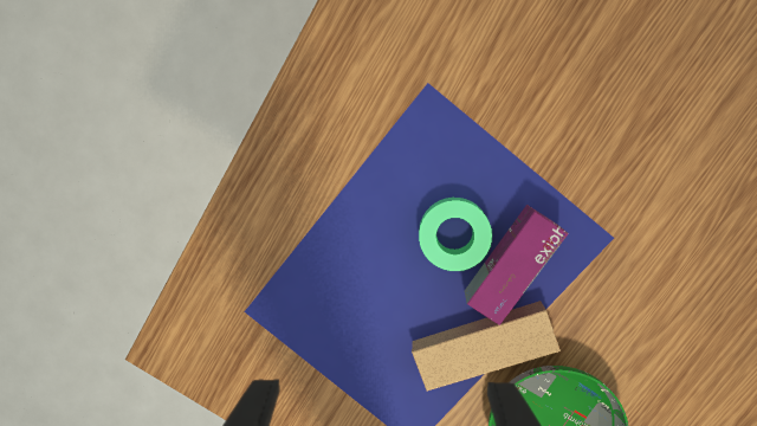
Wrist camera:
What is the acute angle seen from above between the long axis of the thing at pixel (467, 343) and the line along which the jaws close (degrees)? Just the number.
21
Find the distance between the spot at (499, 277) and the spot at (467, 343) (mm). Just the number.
68
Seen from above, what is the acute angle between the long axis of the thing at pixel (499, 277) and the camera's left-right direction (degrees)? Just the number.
57
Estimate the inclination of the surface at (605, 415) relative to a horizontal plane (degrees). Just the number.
39
